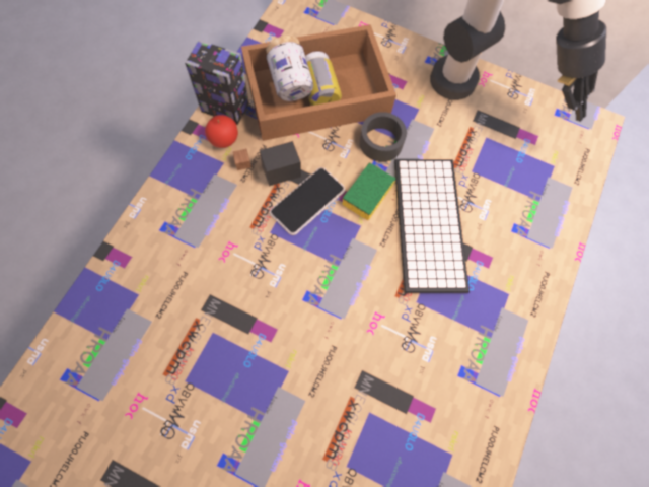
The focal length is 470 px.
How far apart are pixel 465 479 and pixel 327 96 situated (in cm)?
80.0

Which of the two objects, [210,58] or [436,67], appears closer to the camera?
[210,58]

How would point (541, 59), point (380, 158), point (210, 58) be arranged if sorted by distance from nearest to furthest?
1. point (210, 58)
2. point (380, 158)
3. point (541, 59)

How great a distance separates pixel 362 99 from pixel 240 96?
26.2 cm

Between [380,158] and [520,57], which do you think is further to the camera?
[520,57]

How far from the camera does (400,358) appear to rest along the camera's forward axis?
90.2 centimetres

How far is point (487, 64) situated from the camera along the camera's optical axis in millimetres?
1155

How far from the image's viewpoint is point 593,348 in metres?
1.532

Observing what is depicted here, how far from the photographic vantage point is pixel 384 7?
1.367m

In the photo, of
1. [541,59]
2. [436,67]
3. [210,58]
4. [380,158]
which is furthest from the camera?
[541,59]

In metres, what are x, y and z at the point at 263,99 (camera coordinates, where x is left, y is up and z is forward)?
(0.141, 0.330, 1.090)

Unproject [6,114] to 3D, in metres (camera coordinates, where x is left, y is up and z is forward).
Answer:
(1.172, 0.477, 1.748)

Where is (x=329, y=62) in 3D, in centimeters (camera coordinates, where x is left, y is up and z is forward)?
(-1.0, 40.4, 106.0)

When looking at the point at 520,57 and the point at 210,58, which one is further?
the point at 520,57

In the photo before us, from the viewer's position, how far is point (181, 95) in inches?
71.09

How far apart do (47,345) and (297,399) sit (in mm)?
478

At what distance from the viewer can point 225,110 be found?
1028mm

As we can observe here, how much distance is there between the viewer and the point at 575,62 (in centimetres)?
75.6

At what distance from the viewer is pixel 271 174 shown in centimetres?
97.1

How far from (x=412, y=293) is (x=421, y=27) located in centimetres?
84.6

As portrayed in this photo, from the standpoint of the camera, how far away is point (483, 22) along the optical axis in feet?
3.039

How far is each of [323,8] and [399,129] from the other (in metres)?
0.411

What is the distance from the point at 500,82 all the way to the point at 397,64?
0.251 m
